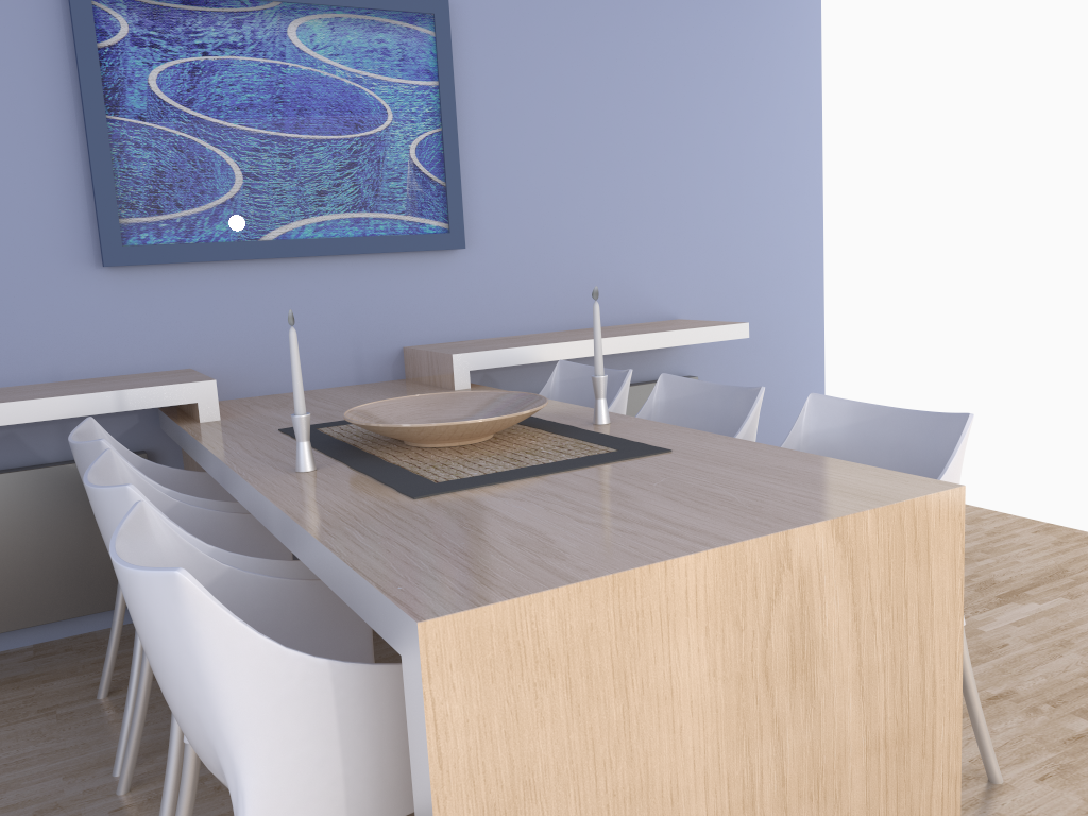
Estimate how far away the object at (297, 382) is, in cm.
201.2
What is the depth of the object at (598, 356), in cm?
237.3
